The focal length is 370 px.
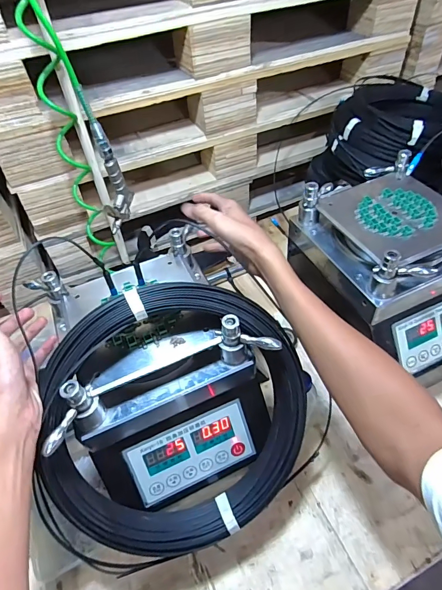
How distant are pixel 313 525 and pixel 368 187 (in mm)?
514

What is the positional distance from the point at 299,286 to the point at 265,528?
360mm

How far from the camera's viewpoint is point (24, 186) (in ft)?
2.562

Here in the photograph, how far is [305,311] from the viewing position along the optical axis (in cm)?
40.5

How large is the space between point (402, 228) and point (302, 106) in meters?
0.595

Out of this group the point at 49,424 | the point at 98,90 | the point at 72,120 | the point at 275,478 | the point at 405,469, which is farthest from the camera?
the point at 98,90

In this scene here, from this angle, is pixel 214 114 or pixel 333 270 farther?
pixel 214 114

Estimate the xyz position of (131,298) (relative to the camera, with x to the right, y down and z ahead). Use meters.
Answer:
(-0.095, 0.003, 0.392)

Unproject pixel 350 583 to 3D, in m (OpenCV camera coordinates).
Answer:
(0.169, 0.376, 0.486)

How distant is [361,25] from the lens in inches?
35.46

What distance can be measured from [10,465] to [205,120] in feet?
2.556

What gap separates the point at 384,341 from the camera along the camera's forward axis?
52.4 centimetres

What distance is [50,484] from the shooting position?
1.241 feet

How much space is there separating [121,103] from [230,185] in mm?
347

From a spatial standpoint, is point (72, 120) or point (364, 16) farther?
point (364, 16)

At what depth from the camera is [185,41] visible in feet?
2.459

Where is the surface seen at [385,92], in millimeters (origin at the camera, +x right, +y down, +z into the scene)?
(408, -502, 924)

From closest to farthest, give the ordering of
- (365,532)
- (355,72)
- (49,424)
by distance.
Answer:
1. (49,424)
2. (365,532)
3. (355,72)

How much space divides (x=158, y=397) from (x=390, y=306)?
1.069 feet

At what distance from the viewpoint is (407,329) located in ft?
1.736

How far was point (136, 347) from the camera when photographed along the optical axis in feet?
1.409

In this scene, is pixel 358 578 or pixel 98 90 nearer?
pixel 358 578

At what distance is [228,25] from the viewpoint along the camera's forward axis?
757 millimetres
